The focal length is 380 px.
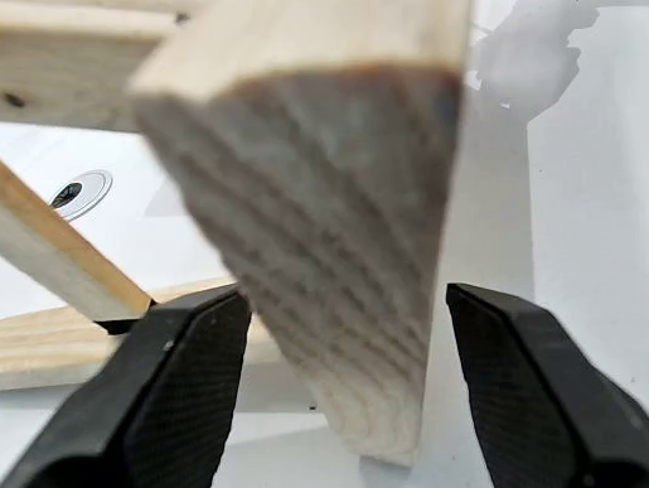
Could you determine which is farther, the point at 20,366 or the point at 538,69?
the point at 538,69

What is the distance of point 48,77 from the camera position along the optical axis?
0.232 ft

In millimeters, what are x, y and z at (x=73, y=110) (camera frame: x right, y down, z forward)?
(-46, -24, 74)

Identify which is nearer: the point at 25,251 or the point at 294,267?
the point at 294,267

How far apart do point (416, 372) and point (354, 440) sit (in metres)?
0.051

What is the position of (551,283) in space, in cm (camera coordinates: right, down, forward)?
(9.3, 1.6, 15.1)

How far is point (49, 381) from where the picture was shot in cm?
19.5

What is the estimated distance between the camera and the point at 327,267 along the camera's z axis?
61 millimetres

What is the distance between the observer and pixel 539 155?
0.196 m

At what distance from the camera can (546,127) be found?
0.207 metres

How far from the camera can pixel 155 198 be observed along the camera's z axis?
28.8 centimetres

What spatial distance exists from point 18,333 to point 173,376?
0.203 metres

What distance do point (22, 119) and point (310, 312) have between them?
66 millimetres

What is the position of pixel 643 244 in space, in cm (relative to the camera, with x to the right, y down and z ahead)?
(12.9, 0.0, 14.8)

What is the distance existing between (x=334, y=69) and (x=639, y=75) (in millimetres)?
253

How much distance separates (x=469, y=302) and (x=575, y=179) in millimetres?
137

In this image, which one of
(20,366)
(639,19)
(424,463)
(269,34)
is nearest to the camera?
(269,34)

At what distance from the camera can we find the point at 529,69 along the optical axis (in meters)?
0.243

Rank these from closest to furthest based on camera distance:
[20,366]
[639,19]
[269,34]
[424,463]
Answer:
[269,34] → [424,463] → [20,366] → [639,19]

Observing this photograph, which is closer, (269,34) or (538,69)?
(269,34)

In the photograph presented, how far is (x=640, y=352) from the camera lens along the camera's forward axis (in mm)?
124

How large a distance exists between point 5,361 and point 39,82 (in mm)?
192

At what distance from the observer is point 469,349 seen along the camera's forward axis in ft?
0.278
